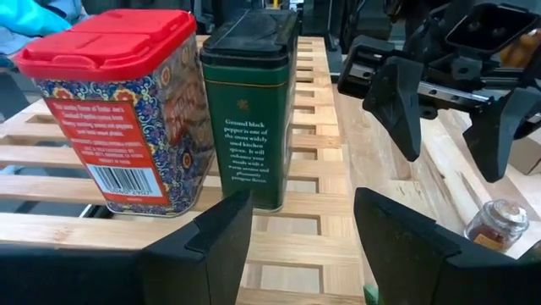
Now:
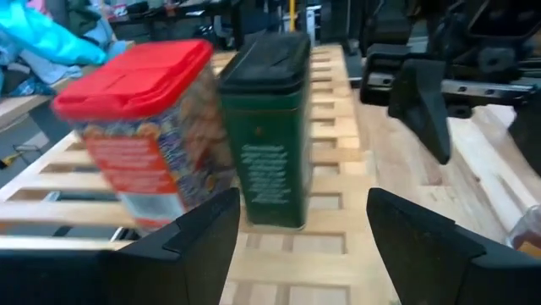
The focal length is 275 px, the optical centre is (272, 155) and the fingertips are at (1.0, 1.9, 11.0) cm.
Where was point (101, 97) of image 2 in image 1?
[73, 56]
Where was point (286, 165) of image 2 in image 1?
[267, 144]
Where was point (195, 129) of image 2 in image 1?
[173, 103]
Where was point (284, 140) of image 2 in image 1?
[267, 117]
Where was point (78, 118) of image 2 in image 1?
[45, 77]
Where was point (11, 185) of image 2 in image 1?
out of view
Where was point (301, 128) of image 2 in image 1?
[284, 106]
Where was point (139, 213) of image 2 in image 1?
[110, 188]
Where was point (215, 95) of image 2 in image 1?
[195, 71]
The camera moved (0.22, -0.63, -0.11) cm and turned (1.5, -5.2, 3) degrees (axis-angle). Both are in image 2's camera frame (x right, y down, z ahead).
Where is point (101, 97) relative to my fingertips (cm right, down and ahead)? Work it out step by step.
Match in image 1: (73, 56)
Lens distortion: small
Corrected for the turn = (73, 56) rotated by (-1.5, 5.2, -3) degrees = (106, 79)
Shift in y = 79 - 97 = -18 px
Pixels from centre = 79 - 155 = -76 px
Depth = (focal length * move down - pixels from centre * move ahead) / shift = (275 * (-0.63) - (-76) * (-0.11)) / (-18) = (-173.25 - 8.36) / (-18) = -181.61 / (-18) = 10.1 cm
Right of the camera = (x - centre x) * depth / focal length = (101 - 272) * 10.1 / 275 = -6.3 cm
Down from the camera = (y - centre y) * depth / focal length = (97 - 155) * 10.1 / 275 = -2.1 cm
Offset = (right, down, depth) - fingertips = (-6.3, -2.1, 10.1) - (1.0, 1.9, 11.0) = (-7.3, -4.0, -0.9) cm
Is that point where the fingertips would close? no
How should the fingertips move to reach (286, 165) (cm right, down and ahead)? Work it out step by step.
Match in image 1: (267, 144)
Lens distortion: small
Corrected for the turn = (267, 144) rotated by (-1.5, 5.2, -3) degrees = (292, 151)
Shift in y = 151 - 165 = -14 px
Pixels from centre = 151 - 155 = -4 px
Depth = (focal length * move down - pixels from centre * move ahead) / shift = (275 * (-0.63) - (-4) * (-0.11)) / (-14) = (-173.25 - 0.44) / (-14) = -173.69 / (-14) = 12.4 cm
Right of the camera = (x - centre x) * depth / focal length = (286 - 272) * 12.4 / 275 = 0.6 cm
Down from the camera = (y - centre y) * depth / focal length = (165 - 155) * 12.4 / 275 = 0.5 cm
Offset = (right, down, depth) - fingertips = (0.6, 0.5, 12.4) - (1.0, 1.9, 11.0) = (-0.4, -1.4, 1.4) cm
Is that point where the fingertips would close? no
